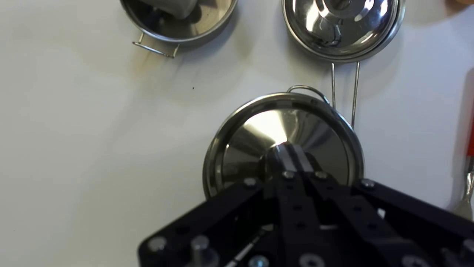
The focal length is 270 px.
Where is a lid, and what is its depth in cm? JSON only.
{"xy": [339, 28], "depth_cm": 21.5}
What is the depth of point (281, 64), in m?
0.24
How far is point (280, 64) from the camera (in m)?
0.24
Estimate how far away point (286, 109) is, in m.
0.18
